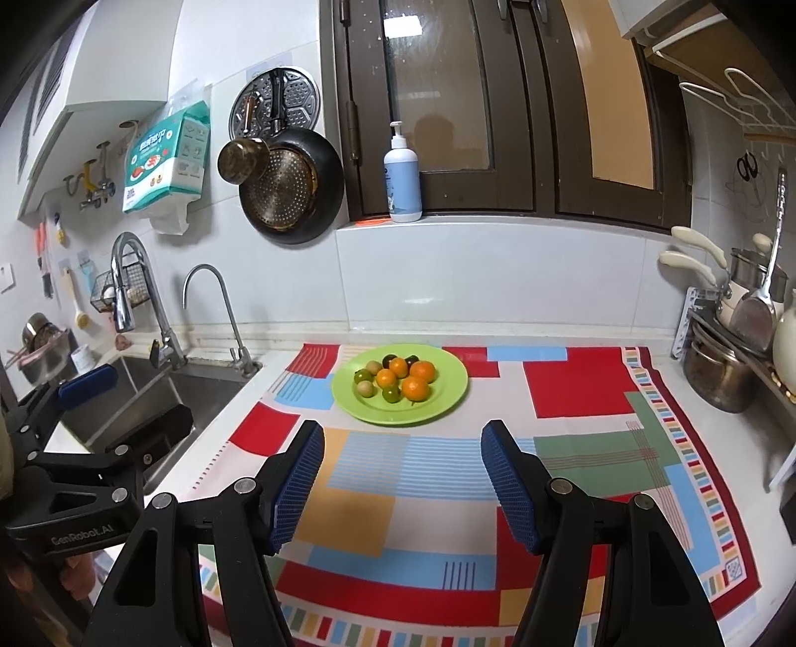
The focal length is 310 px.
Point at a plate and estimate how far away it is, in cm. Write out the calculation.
Position in the image: (448, 387)
Edges: (331, 387), (468, 381)
Apparent size = √((468 - 331)² + (387 - 381)²) = 137 px
Physical size ≈ 22.2 cm
Distance from the camera = focal length × physical size / apparent size = 310 × 22.2 / 137 = 50.2 cm
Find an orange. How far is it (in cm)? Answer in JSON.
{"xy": [421, 369], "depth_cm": 49.3}
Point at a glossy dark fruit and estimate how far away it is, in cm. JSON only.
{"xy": [391, 394], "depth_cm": 45.7}
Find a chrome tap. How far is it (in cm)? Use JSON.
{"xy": [172, 353], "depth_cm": 64.1}
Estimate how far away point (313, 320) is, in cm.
63.5
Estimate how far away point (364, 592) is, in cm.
21.4
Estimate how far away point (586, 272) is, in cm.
47.9
